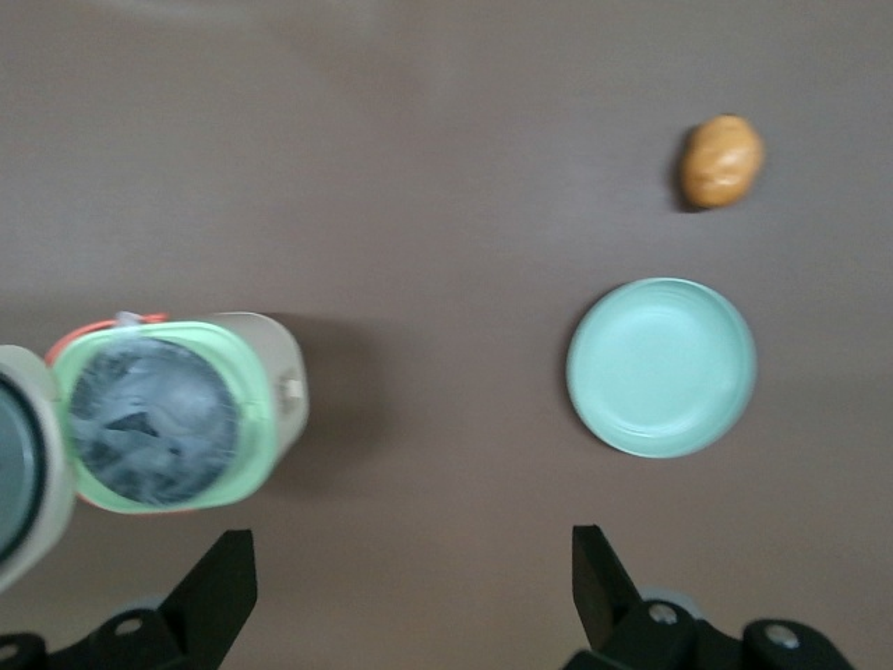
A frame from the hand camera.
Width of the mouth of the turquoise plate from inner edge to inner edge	18.6 cm
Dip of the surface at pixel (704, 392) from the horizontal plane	8°
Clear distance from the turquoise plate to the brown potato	7.6 cm
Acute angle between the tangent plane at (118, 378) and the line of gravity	82°
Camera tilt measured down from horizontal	82°
